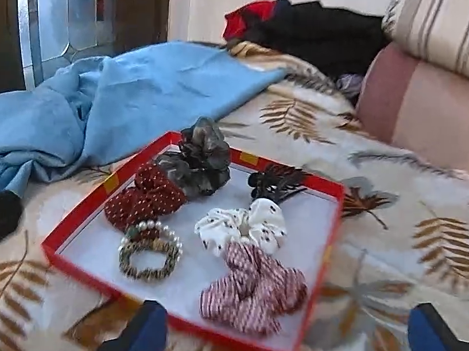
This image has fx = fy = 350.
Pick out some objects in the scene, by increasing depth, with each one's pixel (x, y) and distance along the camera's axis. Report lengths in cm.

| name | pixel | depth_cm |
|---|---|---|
| red striped scrunchie | [257, 289] | 29.8 |
| beaded bracelet | [166, 242] | 34.3 |
| dark red scrunchie | [152, 195] | 34.9 |
| white scrunchie | [263, 225] | 35.3 |
| gray scrunchie | [200, 167] | 40.8 |

